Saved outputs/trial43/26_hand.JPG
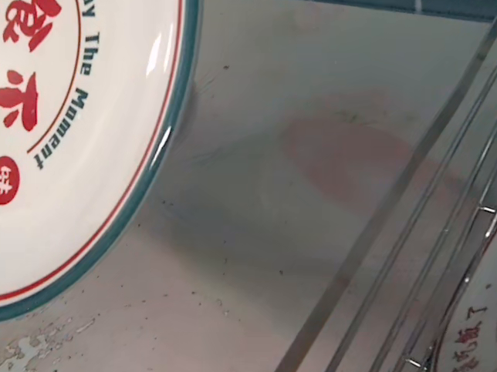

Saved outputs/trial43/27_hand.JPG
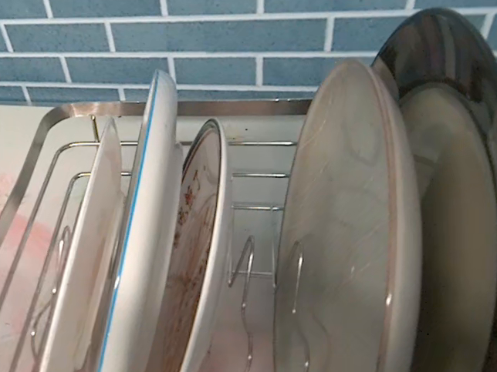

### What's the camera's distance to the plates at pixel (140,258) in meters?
Approximately 0.205 m

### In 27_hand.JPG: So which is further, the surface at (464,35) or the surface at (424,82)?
The surface at (424,82)

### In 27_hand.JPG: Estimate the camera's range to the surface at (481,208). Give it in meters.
Approximately 0.215 m

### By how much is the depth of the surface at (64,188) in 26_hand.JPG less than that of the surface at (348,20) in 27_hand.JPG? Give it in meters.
0.331 m

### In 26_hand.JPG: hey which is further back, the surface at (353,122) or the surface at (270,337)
The surface at (353,122)

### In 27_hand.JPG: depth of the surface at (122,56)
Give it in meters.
Approximately 0.552 m

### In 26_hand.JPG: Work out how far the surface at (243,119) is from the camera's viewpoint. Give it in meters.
Approximately 0.511 m

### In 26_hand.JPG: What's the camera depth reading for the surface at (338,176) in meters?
Approximately 0.448 m

